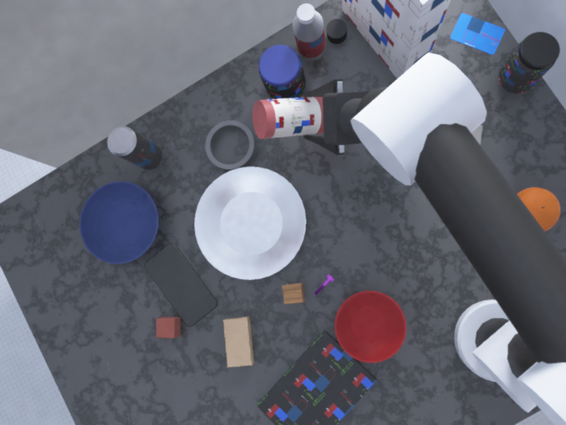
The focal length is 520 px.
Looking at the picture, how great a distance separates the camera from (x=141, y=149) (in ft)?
3.006

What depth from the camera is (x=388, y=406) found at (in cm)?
91.4

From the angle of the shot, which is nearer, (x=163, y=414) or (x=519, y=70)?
(x=519, y=70)

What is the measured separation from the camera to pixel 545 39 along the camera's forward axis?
827mm

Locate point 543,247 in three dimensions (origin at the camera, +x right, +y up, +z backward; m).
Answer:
(0.252, -0.034, -0.502)

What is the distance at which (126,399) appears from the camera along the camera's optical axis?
3.198 feet

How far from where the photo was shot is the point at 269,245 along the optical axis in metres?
0.968

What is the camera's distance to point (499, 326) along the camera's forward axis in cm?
79.6

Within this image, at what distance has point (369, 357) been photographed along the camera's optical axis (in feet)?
2.954

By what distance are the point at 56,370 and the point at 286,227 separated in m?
0.523

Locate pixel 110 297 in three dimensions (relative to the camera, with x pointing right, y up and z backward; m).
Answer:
(-0.335, -0.164, -1.001)

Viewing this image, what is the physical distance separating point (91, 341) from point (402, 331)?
1.923 ft

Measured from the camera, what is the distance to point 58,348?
3.290 ft

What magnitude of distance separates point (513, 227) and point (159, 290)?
681mm

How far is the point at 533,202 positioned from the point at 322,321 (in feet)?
1.359

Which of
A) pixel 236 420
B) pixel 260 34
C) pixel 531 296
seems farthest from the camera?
pixel 260 34

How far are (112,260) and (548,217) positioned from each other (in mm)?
771

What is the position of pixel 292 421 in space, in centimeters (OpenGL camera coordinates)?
(1.7, -37.1, -91.8)

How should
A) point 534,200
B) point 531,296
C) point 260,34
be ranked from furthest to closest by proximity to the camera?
point 260,34 > point 534,200 > point 531,296

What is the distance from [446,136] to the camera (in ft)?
1.790

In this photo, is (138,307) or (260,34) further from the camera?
(260,34)

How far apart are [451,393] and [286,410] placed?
292 mm

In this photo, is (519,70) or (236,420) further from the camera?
(236,420)
